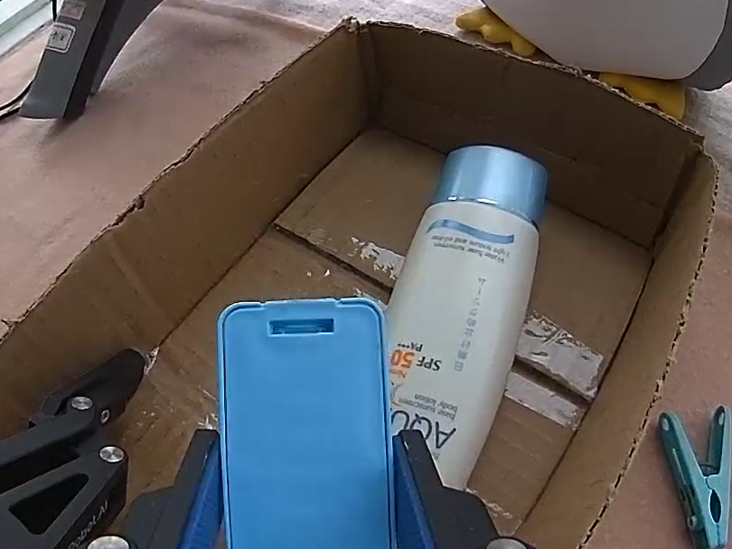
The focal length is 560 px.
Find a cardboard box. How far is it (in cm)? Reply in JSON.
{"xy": [305, 194], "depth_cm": 25.2}
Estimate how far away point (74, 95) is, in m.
0.321
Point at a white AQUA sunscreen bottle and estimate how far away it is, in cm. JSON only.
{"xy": [461, 296], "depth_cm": 17.9}
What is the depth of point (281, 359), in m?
0.112
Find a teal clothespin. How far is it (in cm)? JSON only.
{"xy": [701, 487], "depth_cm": 15.2}
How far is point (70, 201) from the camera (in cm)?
28.7
